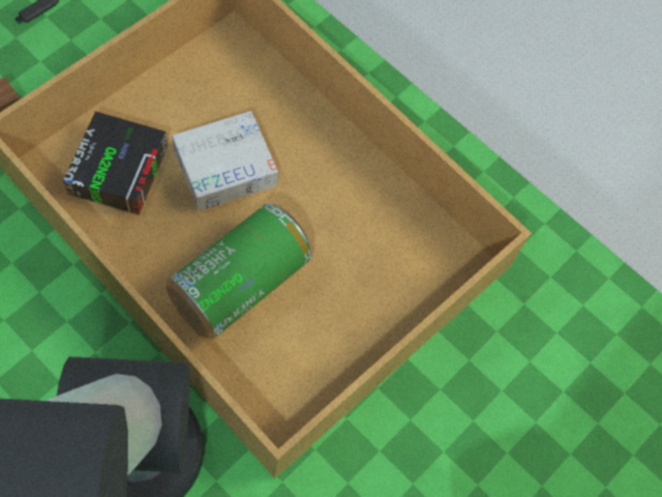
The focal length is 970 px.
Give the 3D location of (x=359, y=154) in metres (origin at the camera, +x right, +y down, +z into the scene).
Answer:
(0.028, -0.093, 0.959)

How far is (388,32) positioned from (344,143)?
35.54 inches

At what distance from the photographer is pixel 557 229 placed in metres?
0.946

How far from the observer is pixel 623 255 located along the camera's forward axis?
165.6 cm

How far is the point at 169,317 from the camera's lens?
2.862ft

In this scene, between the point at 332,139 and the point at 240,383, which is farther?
the point at 332,139

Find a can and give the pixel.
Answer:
(239,270)

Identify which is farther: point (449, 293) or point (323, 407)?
point (449, 293)

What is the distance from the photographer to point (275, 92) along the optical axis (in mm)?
981

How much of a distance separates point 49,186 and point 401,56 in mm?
1005

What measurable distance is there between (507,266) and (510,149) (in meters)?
0.854

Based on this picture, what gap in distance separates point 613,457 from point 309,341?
28.6cm

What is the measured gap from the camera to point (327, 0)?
1.830 metres

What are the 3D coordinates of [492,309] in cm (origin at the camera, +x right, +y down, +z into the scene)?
(15.1, 5.6, 90.6)

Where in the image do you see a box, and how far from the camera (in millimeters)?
(116,163), 901 millimeters

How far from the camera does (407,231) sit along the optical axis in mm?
928

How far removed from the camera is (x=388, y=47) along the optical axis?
1.796m

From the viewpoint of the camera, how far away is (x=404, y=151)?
3.044ft
